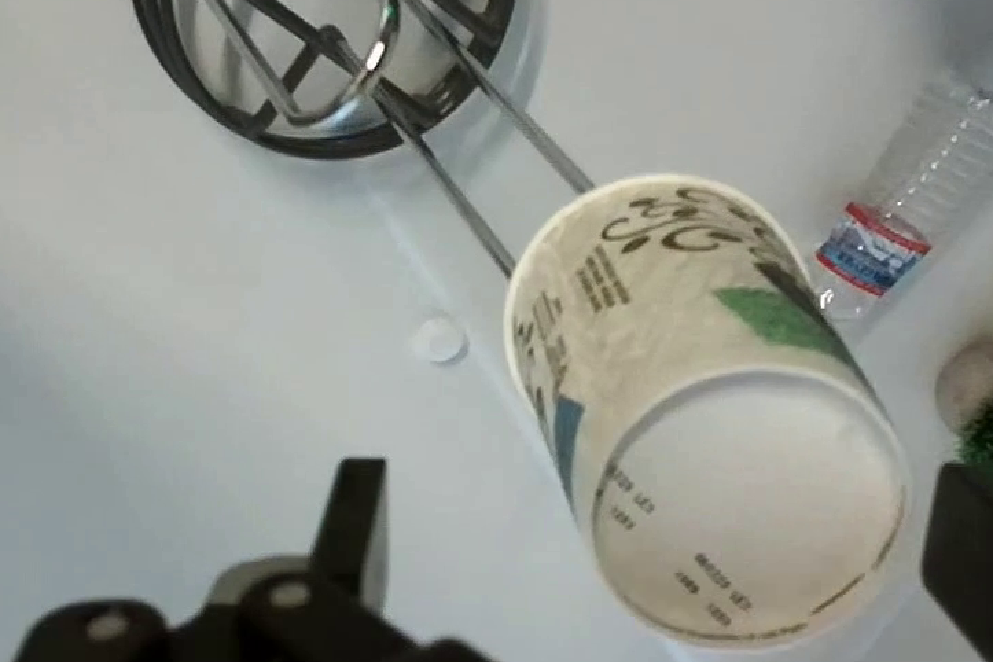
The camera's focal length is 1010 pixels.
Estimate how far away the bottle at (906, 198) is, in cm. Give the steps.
Actual size ≈ 6.6 cm
Edges: (871, 175), (959, 234)
Size in pixels = √((959 − 871)² + (234 − 175)²) = 106 px
Depth = focal length × actual size / size in pixels = 1010 × 6.6 / 106 = 62.9 cm
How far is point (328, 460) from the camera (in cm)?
64.0
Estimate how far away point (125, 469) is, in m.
0.582
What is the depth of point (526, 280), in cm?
27.6
